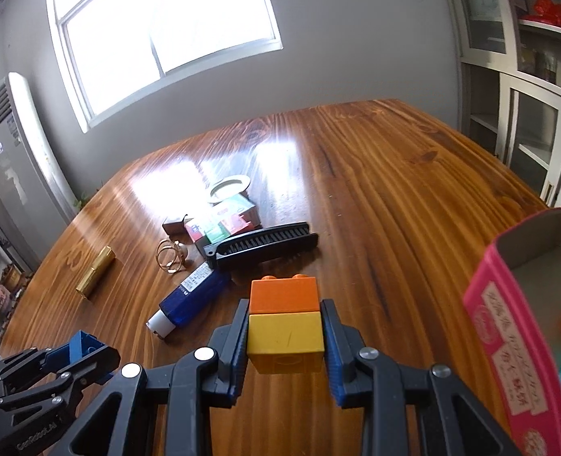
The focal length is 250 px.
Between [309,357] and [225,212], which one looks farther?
[225,212]

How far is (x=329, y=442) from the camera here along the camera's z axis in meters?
0.104

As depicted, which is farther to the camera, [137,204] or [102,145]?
[102,145]

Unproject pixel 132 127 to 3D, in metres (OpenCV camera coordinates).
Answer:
(-0.892, -0.618, 1.223)

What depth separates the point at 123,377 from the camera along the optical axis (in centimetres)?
5.8

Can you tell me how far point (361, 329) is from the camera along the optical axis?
0.160 m

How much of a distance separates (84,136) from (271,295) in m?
1.865

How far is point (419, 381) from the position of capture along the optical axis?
6.2 centimetres

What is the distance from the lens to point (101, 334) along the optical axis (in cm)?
20.4

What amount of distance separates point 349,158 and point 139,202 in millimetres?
402

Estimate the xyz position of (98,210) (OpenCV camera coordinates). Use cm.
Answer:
(-45.6, -5.1, 50.4)

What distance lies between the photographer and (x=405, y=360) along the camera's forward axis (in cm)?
13.2

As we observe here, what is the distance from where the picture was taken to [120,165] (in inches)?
53.90

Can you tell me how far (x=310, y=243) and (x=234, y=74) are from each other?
1.187 m

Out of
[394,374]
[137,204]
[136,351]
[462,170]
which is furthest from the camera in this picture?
[137,204]

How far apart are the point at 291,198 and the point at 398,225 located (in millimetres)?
136

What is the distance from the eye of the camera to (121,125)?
120.8cm

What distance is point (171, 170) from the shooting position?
539mm

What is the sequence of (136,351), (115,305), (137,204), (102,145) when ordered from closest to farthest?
(136,351), (115,305), (137,204), (102,145)

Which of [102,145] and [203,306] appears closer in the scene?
[203,306]

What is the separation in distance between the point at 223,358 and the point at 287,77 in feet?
4.212

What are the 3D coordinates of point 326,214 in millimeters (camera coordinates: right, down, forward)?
(50, -15, 271)

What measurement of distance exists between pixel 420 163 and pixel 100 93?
6.023ft
